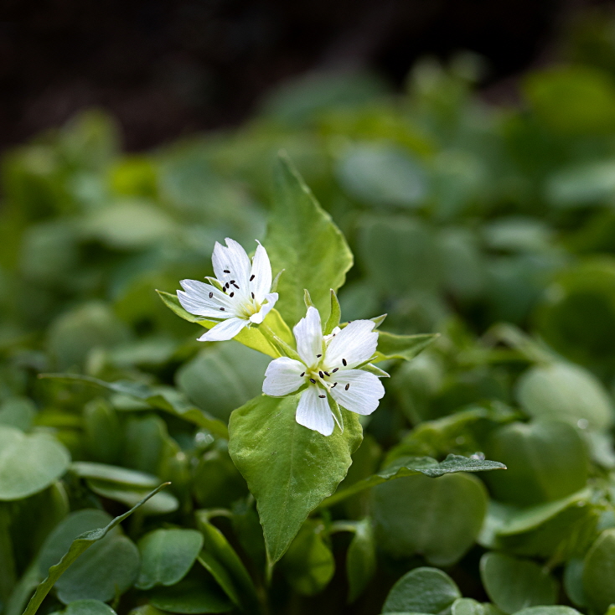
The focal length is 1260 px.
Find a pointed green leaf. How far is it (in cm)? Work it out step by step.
Position in the image: (303, 242)
Endpoints: (285, 156), (317, 302)
Apparent span = √((317 − 285)² + (302 − 156)²) = 149 px
Actual span ≈ 2.3 cm
Distance from the camera = focal length × actual span / apparent span = 1260 × 2.3 / 149 = 19.4 cm
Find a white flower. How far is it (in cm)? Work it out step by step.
Position in the image: (328, 371)
Endpoints: (295, 415), (374, 329)
Apparent span = √((374 − 295)² + (415 − 329)²) = 117 px
Actual span ≈ 1.6 cm
Distance from the camera = focal length × actual span / apparent span = 1260 × 1.6 / 117 = 17.2 cm
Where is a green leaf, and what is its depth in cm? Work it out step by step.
Position in the image: (414, 469)
Endpoints: (319, 505), (503, 463)
Apparent span = √((503 − 319)² + (505 − 463)²) = 189 px
Actual span ≈ 2.6 cm
Distance from the camera = focal length × actual span / apparent span = 1260 × 2.6 / 189 = 17.3 cm
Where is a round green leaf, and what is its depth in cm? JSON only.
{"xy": [602, 313], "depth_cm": 25.7}
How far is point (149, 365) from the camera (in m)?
0.233
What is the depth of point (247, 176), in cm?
32.1
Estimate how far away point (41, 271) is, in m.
0.283
